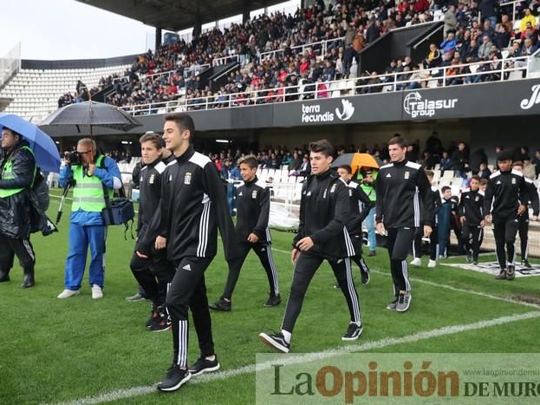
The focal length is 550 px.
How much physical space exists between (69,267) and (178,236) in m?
3.04

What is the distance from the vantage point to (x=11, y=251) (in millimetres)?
7204

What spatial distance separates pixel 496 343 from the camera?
509 cm

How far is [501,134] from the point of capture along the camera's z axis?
18115mm

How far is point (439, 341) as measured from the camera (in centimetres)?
511

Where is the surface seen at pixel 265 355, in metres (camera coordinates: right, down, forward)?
(-0.04, 1.28, 4.63)

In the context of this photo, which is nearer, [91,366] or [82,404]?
[82,404]

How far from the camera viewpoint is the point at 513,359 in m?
4.65

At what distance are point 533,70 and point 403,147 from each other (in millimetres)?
9786

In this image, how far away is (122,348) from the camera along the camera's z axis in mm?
4718

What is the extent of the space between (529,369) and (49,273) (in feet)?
20.9

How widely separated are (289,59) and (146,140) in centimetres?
2080

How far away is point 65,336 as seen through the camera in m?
4.99

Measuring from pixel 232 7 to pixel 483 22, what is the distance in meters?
23.3

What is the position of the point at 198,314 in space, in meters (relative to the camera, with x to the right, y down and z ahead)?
(-0.55, 0.86, 4.21)

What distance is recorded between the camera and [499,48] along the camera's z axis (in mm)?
15896

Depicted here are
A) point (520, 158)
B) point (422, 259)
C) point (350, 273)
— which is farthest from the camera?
point (520, 158)

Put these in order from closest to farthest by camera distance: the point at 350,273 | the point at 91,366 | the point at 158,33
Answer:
the point at 91,366 → the point at 350,273 → the point at 158,33

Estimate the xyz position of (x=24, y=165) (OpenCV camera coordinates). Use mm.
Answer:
(-2961, -450, 6634)

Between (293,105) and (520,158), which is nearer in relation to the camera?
(520,158)

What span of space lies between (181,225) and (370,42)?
1904cm

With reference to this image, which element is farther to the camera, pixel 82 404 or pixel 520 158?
pixel 520 158

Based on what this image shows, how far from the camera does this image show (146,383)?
3941 millimetres
